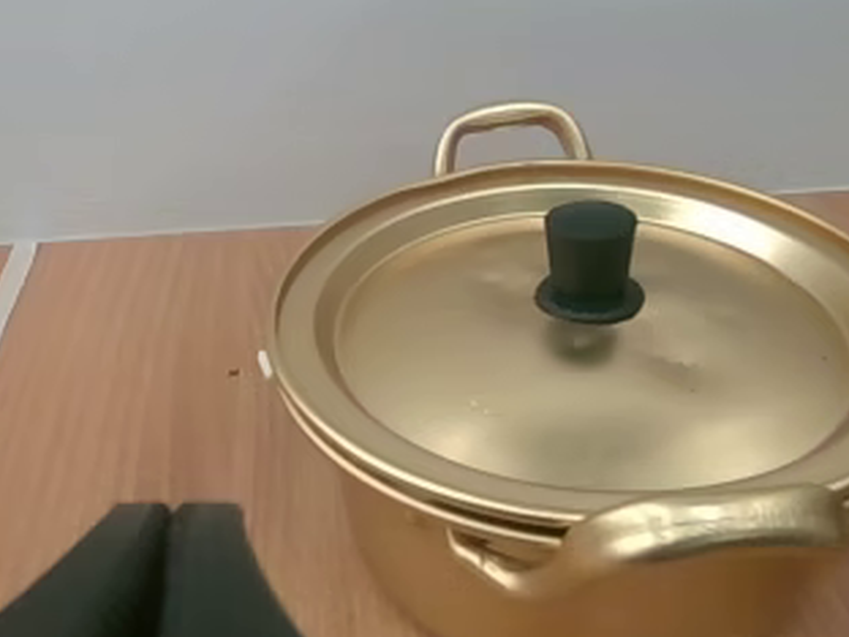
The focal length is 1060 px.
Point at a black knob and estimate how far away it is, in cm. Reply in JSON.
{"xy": [591, 232], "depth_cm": 26.4}
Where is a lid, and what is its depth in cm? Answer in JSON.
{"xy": [531, 341], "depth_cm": 26.9}
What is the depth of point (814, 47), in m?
0.450
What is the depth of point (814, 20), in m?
0.443
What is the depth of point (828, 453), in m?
0.227
